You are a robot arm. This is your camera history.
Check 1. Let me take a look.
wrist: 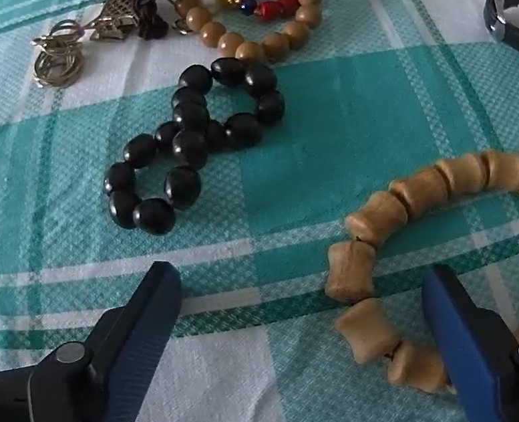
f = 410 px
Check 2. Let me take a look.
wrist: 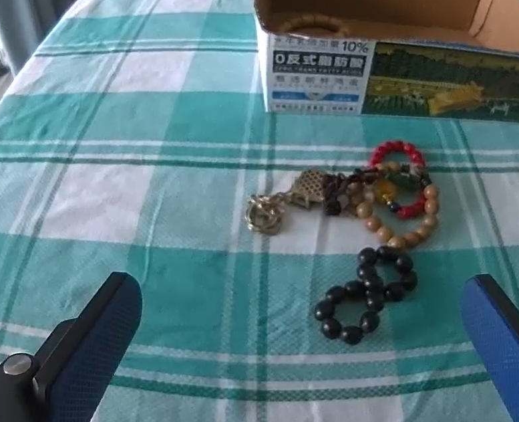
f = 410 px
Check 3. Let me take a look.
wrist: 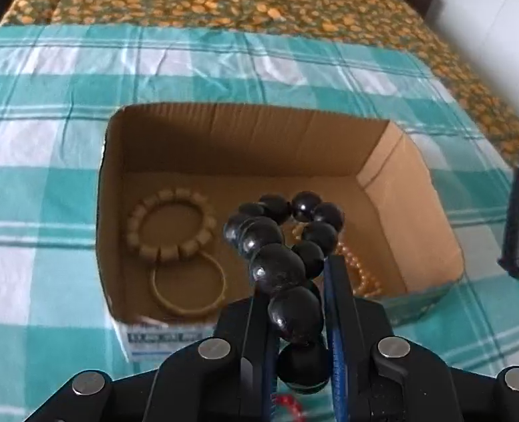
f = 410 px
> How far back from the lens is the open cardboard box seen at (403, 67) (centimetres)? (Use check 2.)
28.7 cm
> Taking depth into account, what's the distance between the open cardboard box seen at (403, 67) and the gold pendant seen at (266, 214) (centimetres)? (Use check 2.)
15.4 cm
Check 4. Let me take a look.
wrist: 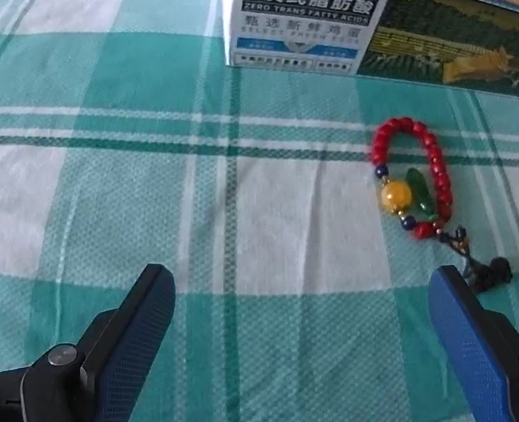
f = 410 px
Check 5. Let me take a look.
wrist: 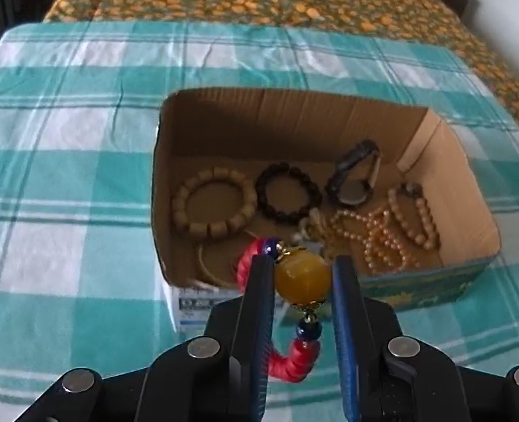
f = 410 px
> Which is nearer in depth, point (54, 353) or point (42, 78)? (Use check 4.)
Point (54, 353)
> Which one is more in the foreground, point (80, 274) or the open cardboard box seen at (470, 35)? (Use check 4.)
Point (80, 274)
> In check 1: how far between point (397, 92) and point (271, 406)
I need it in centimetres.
11.2 cm
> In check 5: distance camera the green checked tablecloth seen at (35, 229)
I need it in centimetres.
32.5 cm
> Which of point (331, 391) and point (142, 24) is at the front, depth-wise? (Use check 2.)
Point (331, 391)
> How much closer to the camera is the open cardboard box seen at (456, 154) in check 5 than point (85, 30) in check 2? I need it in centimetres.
6.9 cm
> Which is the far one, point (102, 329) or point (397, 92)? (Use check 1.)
Point (397, 92)
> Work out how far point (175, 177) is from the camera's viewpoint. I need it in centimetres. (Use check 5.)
38.0 cm
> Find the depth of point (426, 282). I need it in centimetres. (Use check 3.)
34.4 cm
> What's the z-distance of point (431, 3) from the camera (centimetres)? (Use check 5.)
158.6 cm
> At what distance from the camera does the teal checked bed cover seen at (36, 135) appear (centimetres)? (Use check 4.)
18.9 cm
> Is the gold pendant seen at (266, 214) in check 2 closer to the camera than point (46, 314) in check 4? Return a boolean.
False
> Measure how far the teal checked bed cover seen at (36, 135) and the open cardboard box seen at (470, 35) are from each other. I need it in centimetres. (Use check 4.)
25.0 cm
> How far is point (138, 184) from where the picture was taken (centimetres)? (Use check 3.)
37.0 cm
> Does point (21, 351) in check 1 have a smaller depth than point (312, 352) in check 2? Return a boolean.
True
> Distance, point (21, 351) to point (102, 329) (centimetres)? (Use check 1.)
5.0 cm
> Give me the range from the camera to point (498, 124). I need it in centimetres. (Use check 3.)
118.3 cm
